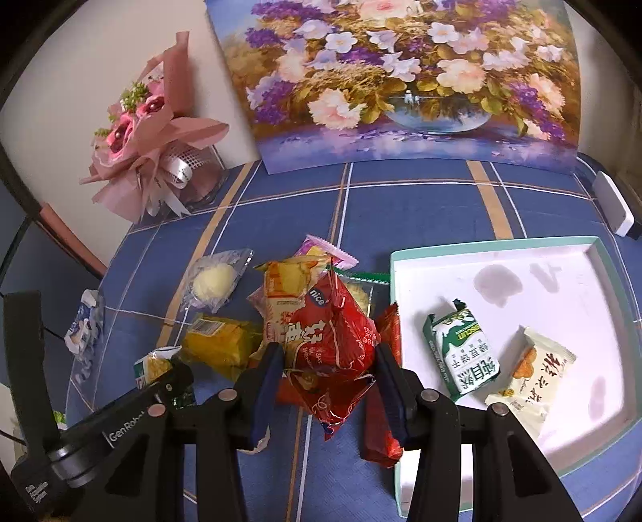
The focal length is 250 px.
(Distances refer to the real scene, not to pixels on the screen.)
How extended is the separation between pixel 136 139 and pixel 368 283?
0.347 meters

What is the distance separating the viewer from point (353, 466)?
0.165 m

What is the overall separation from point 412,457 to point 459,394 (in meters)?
0.065

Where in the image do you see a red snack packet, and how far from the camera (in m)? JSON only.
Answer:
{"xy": [328, 345], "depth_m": 0.108}

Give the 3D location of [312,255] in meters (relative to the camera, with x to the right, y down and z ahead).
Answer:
(-0.012, -0.026, 0.231)

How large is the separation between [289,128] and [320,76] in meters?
0.107

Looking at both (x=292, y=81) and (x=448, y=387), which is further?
(x=292, y=81)

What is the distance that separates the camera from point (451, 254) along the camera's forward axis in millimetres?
222

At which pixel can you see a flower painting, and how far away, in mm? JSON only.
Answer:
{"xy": [401, 80], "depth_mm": 253}

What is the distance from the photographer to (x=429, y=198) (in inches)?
11.59

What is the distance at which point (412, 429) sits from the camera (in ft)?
0.210

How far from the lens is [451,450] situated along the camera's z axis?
0.048 meters

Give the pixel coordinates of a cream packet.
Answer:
(533,370)

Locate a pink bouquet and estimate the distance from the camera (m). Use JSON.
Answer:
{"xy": [153, 141], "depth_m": 0.245}

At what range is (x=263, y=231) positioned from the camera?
0.344 meters

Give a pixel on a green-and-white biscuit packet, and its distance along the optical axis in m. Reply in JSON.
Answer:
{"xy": [461, 357], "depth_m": 0.163}

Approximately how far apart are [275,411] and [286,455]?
1.74 inches

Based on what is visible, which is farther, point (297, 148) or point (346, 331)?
point (297, 148)

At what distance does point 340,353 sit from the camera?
104 mm

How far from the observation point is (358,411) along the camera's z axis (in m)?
0.191

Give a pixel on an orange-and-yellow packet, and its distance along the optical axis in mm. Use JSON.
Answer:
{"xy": [293, 289], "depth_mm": 194}

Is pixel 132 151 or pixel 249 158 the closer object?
pixel 132 151

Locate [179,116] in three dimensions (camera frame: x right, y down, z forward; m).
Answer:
(-0.245, -0.279, 0.288)
